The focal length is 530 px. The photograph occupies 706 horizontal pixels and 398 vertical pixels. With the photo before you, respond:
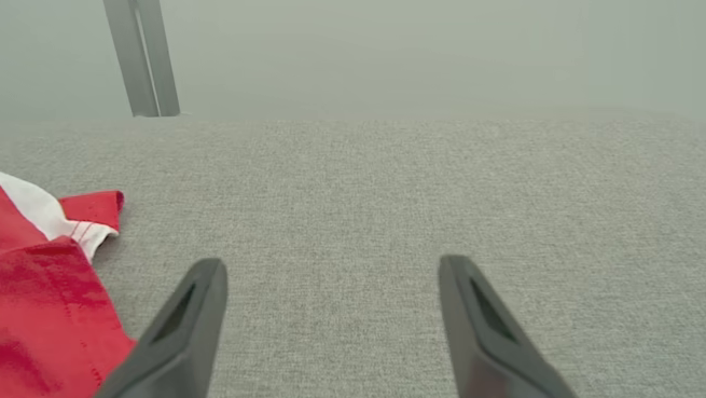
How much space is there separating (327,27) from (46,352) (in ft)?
2.123

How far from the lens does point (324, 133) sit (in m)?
0.428

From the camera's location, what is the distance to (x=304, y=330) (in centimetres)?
23.7

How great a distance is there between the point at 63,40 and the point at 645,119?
73.1 centimetres

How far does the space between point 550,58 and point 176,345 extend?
0.833 meters

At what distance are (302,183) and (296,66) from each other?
0.483 metres

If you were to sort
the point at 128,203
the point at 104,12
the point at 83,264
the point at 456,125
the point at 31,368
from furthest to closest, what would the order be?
the point at 104,12 > the point at 456,125 > the point at 128,203 > the point at 83,264 > the point at 31,368

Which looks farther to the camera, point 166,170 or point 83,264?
point 166,170

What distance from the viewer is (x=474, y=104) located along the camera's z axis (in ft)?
2.769

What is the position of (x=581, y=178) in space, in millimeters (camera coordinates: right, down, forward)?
(150, -13, 363)

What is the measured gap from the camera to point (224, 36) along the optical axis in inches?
29.79

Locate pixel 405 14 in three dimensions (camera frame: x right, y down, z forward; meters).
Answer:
(0.072, -0.255, 0.764)

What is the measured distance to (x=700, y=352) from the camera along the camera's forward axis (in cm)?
23.7

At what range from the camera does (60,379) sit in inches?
7.40

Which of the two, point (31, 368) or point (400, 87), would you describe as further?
point (400, 87)

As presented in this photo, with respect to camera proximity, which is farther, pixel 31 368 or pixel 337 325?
pixel 337 325

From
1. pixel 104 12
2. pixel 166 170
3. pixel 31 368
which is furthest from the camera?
pixel 104 12

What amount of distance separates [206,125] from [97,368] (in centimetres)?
28.0

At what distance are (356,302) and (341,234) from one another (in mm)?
55

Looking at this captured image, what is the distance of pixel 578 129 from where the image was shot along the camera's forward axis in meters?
0.441

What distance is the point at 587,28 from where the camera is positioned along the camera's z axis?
0.799 meters

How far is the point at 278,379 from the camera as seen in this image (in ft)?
0.703

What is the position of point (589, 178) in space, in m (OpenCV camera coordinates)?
(0.155, -0.013, 0.364)
